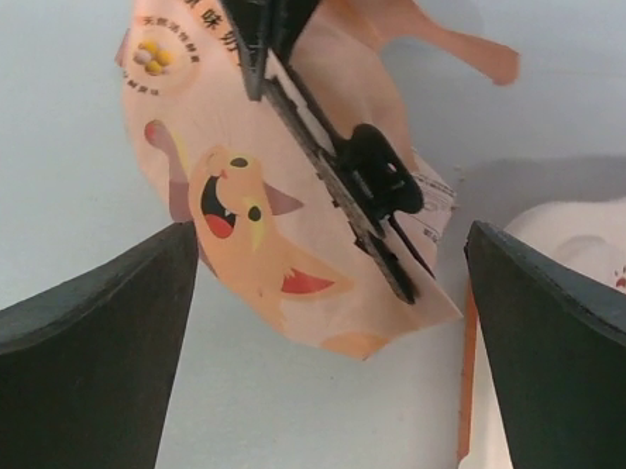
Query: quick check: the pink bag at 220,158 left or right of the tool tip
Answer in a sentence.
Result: The lateral correction needed for the pink bag at 220,158 is to the left.
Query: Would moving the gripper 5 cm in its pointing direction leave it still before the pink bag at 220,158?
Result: Yes.
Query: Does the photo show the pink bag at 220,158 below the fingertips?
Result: No.
